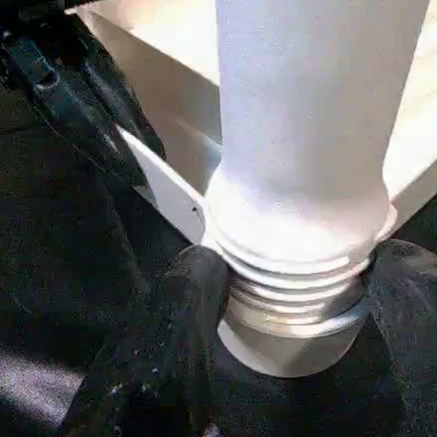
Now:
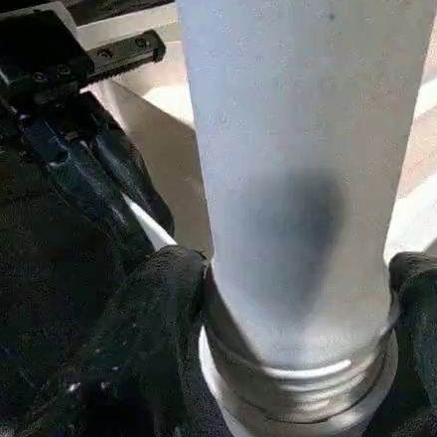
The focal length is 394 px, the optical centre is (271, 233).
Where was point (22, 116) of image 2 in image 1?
[5, 33]
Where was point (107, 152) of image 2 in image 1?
[98, 78]
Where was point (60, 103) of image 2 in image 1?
[45, 22]
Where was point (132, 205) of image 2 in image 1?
[124, 132]
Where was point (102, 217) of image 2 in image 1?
[96, 142]
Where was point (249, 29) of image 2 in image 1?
out of view
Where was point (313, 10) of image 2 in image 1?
out of view
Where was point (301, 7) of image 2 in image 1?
out of view
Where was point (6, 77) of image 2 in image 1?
out of view
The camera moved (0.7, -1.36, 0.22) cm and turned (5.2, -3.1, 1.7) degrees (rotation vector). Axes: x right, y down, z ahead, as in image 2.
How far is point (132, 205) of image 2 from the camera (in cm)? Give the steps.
In image 1: (124, 132)
Lens distortion: small
Corrected for the turn = (124, 132) rotated by (-5.2, 3.1, -1.7) degrees = (148, 175)
Parallax in y = 175 - 205 = -30 px
Pixels from centre = 175 - 233 = -58 px
Depth = (focal length * move down - pixels from centre * move ahead) / parallax = (394 * (-1.36) - (-58) * 0.22) / (-30) = (-535.84 - (-12.76)) / (-30) = -523.08 / (-30) = 17.4 cm
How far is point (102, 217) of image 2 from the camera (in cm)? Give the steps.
In image 1: (96, 142)
Lens distortion: small
Corrected for the turn = (96, 142) rotated by (-5.2, 3.1, -1.7) degrees = (121, 185)
Parallax in y = 185 - 217 = -32 px
Pixels from centre = 185 - 233 = -48 px
Depth = (focal length * move down - pixels from centre * move ahead) / parallax = (394 * (-1.36) - (-48) * 0.22) / (-32) = (-535.84 - (-10.56)) / (-32) = -525.28 / (-32) = 16.4 cm
